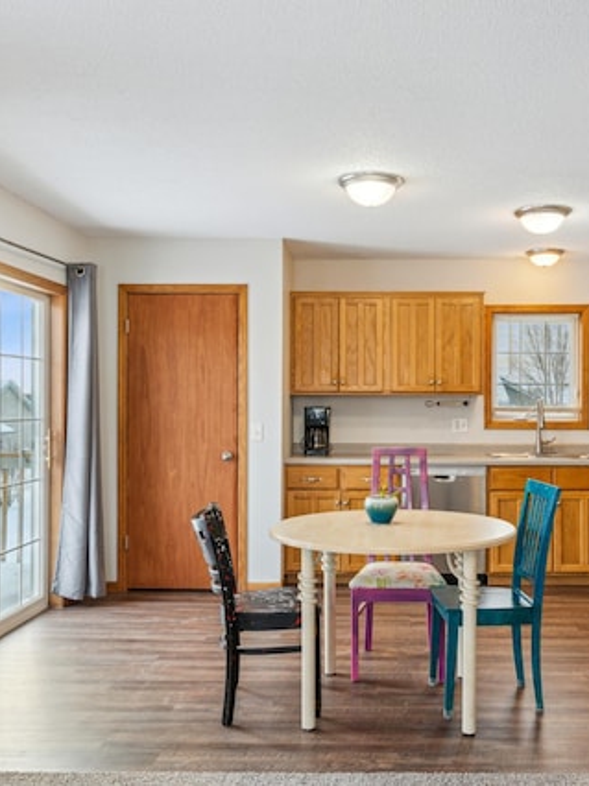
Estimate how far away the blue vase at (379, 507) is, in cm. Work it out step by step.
Endpoints: (364, 508), (399, 508)
Physical span ≈ 15.6 cm
Span in pixels = 399 − 364 = 35 px
Focal length ≈ 810 px
Depth = focal length × physical span / span in pixels = 810 × 15.6 / 35 = 361.0 cm
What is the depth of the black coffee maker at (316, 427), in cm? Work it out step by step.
Endpoints: (317, 405), (316, 455)
Physical span ≈ 36.7 cm
Span in pixels = √((317 − 316)² + (455 − 405)²) = 50 px
Depth = focal length × physical span / span in pixels = 810 × 36.7 / 50 = 594.5 cm
